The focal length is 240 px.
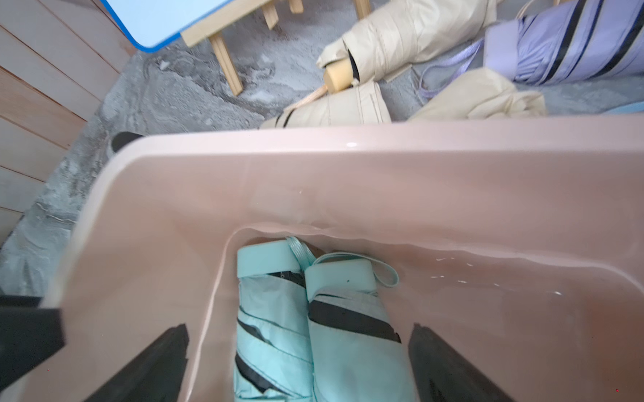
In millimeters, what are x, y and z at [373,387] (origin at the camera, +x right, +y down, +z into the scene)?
(29, 101, 144)

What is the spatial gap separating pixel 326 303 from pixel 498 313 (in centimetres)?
12.2

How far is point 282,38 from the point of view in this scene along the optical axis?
0.339m

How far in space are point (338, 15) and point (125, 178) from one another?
0.328 meters

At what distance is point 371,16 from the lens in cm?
23.7

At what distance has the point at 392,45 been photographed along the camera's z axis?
23.4 centimetres

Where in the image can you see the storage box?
(343, 146)

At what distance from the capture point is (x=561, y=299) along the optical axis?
179 mm

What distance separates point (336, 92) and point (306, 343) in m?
0.215

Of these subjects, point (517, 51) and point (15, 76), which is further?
point (15, 76)

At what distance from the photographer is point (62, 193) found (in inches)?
13.73

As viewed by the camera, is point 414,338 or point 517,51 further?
point 517,51

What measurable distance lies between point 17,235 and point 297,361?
0.501m

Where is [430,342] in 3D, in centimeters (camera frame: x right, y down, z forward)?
(3.6, 4.5, 8.5)

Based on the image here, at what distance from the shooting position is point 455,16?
229 millimetres

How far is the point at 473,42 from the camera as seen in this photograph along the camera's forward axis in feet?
0.878

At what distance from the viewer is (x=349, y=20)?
0.319 m

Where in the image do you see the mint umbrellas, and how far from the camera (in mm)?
(350, 344), 154 mm

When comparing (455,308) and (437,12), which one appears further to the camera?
(437,12)
